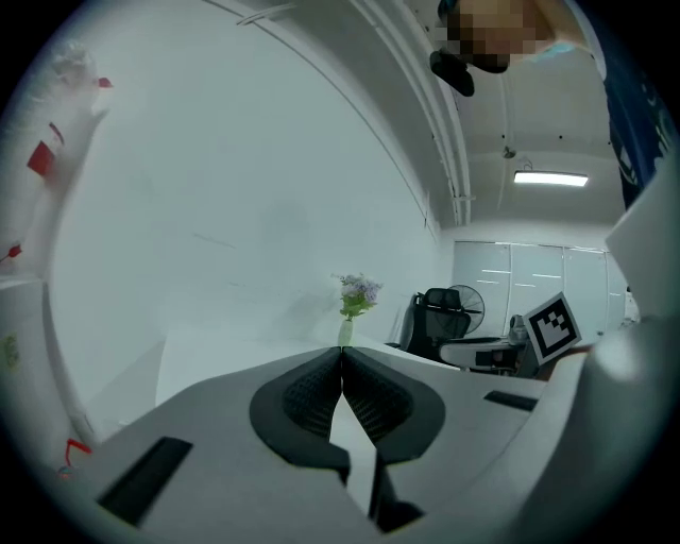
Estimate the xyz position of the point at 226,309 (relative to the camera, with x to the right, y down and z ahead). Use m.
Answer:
(-0.364, 0.120, 0.445)

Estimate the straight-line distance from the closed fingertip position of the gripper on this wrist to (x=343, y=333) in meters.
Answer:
0.581

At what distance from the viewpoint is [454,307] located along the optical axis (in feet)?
4.294

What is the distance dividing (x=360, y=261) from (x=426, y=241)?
68.38 inches

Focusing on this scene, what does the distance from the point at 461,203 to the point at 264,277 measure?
3.384 meters

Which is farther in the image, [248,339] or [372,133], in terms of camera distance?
[372,133]

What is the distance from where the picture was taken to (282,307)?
59.8 centimetres

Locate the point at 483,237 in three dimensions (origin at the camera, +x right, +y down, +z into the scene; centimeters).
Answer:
(300.1, -73.1, 267.4)

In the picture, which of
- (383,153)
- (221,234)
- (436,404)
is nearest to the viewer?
(436,404)

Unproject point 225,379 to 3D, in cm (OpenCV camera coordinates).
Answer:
(-5.6, 5.2, 5.9)

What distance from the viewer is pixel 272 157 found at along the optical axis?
0.498m

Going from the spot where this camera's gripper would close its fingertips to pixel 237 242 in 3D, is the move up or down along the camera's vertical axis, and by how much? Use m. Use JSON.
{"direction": "up", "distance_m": 0.148}

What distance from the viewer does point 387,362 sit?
8.5cm

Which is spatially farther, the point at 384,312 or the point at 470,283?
the point at 470,283

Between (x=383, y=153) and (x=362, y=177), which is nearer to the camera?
(x=362, y=177)

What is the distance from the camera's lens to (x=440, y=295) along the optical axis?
1.428 metres

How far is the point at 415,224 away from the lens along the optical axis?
5.735ft

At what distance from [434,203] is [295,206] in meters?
2.965

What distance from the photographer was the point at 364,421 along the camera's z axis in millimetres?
78

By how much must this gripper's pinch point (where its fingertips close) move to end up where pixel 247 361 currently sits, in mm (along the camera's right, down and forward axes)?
(-267, 195, 264)

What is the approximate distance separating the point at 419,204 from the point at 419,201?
5.3cm

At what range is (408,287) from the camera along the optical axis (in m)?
1.681

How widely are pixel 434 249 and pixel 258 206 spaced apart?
115.64 inches

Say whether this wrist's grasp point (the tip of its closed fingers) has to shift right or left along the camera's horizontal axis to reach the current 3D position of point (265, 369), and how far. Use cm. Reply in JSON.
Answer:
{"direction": "left", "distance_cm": 4.9}

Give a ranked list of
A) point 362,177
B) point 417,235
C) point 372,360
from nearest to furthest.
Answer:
point 372,360 < point 362,177 < point 417,235

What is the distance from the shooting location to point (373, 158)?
100.1cm

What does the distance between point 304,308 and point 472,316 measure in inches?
113.81
